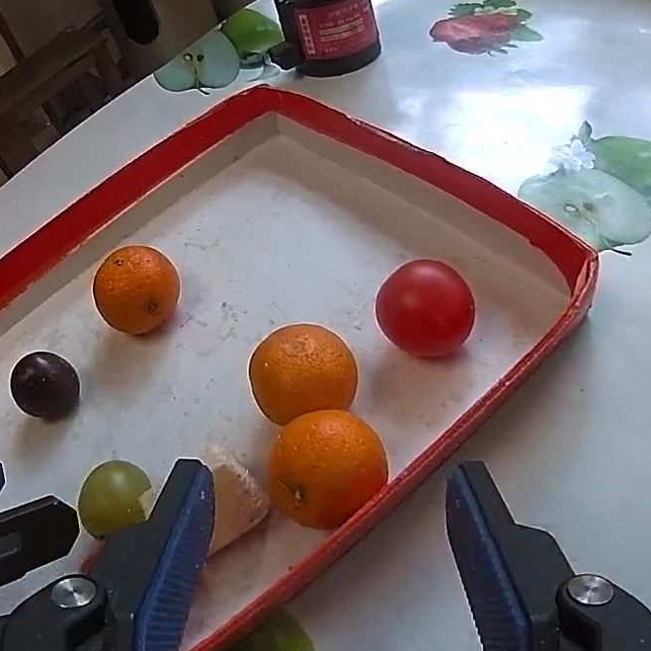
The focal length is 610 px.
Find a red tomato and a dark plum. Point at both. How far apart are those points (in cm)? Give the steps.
Red tomato: at (426, 307), depth ≈ 19.3 cm
Dark plum: at (44, 384), depth ≈ 21.7 cm
Difference across the image ≈ 14.4 cm
Depth difference = 21.7 - 19.3 = 2.4 cm
Straight-line distance = √(difference across the image² + depth difference²) = √(14.4² + 2.4²) = 14.6 cm
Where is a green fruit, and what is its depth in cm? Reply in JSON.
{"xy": [114, 496], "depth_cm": 17.8}
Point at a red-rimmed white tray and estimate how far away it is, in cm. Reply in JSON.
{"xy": [517, 221], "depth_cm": 21.1}
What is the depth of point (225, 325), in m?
0.24
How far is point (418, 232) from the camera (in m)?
0.25
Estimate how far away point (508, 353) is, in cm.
20.3
